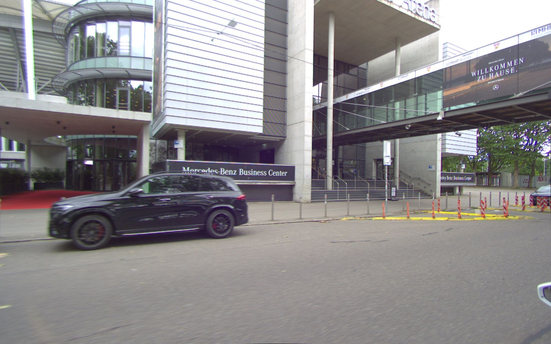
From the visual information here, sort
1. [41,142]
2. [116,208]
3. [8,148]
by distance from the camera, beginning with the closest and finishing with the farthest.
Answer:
[116,208]
[41,142]
[8,148]

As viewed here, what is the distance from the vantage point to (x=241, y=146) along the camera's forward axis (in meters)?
26.7

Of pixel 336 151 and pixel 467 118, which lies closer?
pixel 467 118

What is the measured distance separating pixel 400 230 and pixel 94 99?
23723mm

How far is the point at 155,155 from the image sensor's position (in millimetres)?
21583

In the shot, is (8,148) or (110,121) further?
(8,148)

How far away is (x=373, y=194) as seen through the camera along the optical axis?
22.2m

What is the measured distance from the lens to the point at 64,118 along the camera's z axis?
14.5 metres

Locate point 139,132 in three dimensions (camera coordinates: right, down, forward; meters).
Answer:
(-7.54, -2.18, 15.45)

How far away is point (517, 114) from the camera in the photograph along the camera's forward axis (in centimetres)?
1547

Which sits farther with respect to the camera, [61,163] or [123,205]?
[61,163]

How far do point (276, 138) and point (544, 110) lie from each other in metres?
15.1

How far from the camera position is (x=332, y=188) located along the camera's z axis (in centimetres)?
2122

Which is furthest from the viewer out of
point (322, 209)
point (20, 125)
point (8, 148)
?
point (8, 148)

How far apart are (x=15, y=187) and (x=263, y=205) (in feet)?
63.4

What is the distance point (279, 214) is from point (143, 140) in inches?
329

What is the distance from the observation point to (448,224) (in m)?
9.74

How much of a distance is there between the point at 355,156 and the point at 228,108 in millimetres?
19280

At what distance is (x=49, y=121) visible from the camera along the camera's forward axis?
15635mm

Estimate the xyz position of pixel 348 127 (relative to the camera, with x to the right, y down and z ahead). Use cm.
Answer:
(532, -341, 2132)

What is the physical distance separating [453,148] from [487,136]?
34269 mm

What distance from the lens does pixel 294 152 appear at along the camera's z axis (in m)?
18.8

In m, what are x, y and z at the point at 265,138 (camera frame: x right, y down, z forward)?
(-0.87, -2.45, 20.00)
